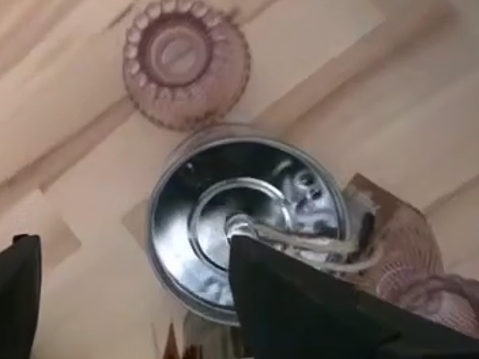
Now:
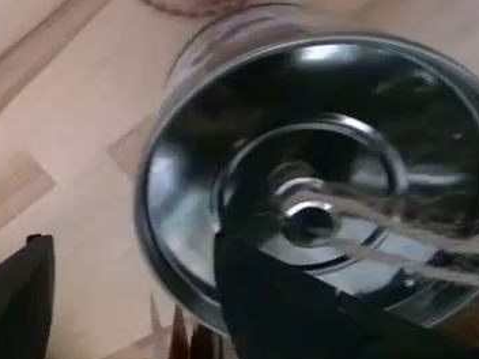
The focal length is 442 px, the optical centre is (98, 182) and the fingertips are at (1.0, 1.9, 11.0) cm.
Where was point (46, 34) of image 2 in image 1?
[83, 138]
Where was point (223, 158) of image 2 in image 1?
[196, 208]
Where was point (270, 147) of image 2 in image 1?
[220, 197]
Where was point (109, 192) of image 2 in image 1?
[121, 251]
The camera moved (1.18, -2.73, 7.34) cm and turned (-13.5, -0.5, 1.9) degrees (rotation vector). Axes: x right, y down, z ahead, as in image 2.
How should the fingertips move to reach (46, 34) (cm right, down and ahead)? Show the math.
Same point in image 1: (83, 138)
Lens distortion: small
With the camera's turn undone = (83, 138) rotated by (13.5, 0.5, -1.9) degrees = (83, 29)
Disparity in x = 83 - 46 = 37 px
Pixels from centre = 83 - 98 = -15 px
Depth = (focal length * move right - pixels from centre * move ahead) / disparity = (442 * 1.18 - (-15) * 7.34) / 37 = (521.56 - (-110.1)) / 37 = 631.66 / 37 = 17.1 cm
Right of the camera = (x - centre x) * depth / focal length = (46 - 98) * 17.1 / 442 = -2.0 cm
Down from the camera = (y - centre y) * depth / focal length = (34 - 182) * 17.1 / 442 = -5.7 cm
Offset = (right, down, depth) - fingertips = (-2.0, -5.7, 17.1) - (1.0, 1.9, 11.0) = (-3.0, -7.6, 6.1) cm
Would closing now pinch that exact spot? no
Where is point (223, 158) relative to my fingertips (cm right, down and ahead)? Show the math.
Same point in image 1: (196, 208)
Lens distortion: small
With the camera's turn undone = (196, 208) rotated by (13.5, 0.5, -1.9) degrees = (201, 100)
Disparity in y = 100 - 158 = -58 px
Pixels from centre = 100 - 182 = -82 px
Depth = (focal length * move down - pixels from centre * move ahead) / disparity = (442 * (-2.73) - (-82) * 7.34) / (-58) = (-1206.66 - (-601.88)) / (-58) = -604.78 / (-58) = 10.4 cm
Right of the camera = (x - centre x) * depth / focal length = (223 - 98) * 10.4 / 442 = 2.9 cm
Down from the camera = (y - centre y) * depth / focal length = (158 - 182) * 10.4 / 442 = -0.6 cm
Offset = (right, down, depth) - fingertips = (2.9, -0.6, 10.4) - (1.0, 1.9, 11.0) = (1.9, -2.5, -0.6) cm
Would closing now pinch that exact spot? no
